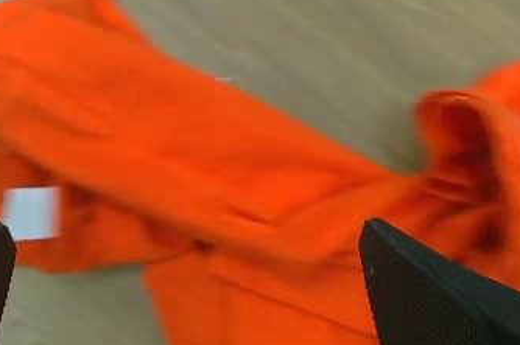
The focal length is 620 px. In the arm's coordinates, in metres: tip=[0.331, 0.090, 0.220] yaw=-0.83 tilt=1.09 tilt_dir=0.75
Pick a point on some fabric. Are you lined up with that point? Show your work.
Fabric: at (182, 176)
Spot straight below the gripper: (202, 267)
Offset right in the image ~ -0.009 m
Offset up in the image ~ 0.045 m
Image right, in the arm's axes = (cos(yaw), sin(yaw)) = (cos(-0.83), sin(-0.83)) = (0.675, -0.738)
Image up, in the arm's axes = (-sin(yaw), cos(yaw)) = (0.738, 0.675)
Move = offset right * image right + offset up * image up = -0.009 * (0.675, -0.738) + 0.045 * (0.738, 0.675) = (0.027, 0.037) m
Target = tip + move = (0.331, 0.090) + (0.027, 0.037) = (0.358, 0.127) m
Distance to move = sqrt(0.027**2 + 0.037**2) = 0.046 m
Lined up (within 0.02 m)? 0.046 >= 0.02, so no
